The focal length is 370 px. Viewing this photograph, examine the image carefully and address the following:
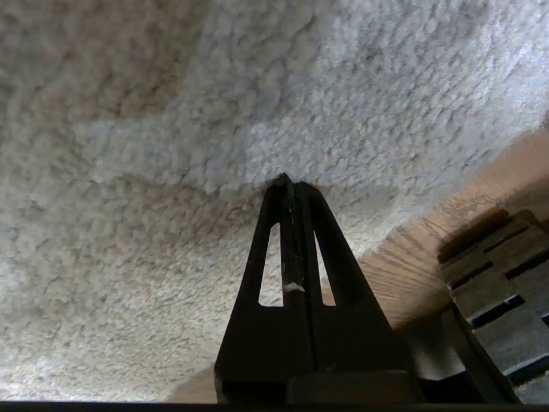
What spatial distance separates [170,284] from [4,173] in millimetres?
81

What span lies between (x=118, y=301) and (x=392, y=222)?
13.5 centimetres

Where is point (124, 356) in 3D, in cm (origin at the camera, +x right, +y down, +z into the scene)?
(-7.9, 7.9, 19.0)

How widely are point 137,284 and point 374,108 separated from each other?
0.373 ft

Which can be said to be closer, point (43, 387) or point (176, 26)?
point (176, 26)

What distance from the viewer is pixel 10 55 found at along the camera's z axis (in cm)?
7.6

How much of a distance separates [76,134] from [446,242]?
0.708ft

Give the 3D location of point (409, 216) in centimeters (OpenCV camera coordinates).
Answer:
(6.8, 0.5, 19.2)

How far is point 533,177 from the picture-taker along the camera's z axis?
0.694 ft

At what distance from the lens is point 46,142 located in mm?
93

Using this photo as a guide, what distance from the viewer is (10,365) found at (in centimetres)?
16.1

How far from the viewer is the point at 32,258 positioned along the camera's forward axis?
12.0 cm

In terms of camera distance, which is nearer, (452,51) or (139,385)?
(452,51)

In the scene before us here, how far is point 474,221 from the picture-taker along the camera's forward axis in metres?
0.23

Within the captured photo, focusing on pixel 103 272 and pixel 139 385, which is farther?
pixel 139 385

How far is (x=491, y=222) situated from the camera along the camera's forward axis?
238 mm

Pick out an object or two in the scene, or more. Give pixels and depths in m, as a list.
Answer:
- floor [409,262]: 0.234 m

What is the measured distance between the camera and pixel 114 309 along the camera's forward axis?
0.517 ft
